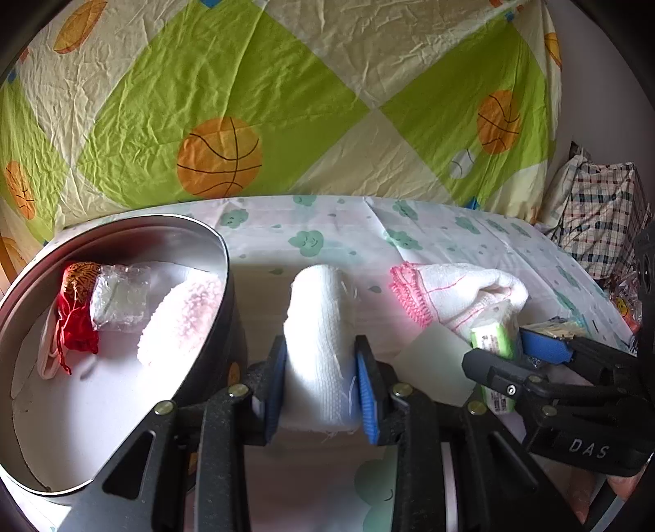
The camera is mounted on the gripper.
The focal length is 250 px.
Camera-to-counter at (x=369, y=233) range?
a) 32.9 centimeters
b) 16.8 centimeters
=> a
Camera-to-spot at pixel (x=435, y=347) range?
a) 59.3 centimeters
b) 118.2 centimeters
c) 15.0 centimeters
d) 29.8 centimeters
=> c
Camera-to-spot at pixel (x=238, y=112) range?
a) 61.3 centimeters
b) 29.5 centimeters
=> b
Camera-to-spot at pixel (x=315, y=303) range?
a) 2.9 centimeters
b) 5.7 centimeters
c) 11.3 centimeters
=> c
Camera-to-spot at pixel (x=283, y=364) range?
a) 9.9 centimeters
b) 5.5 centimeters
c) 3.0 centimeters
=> a
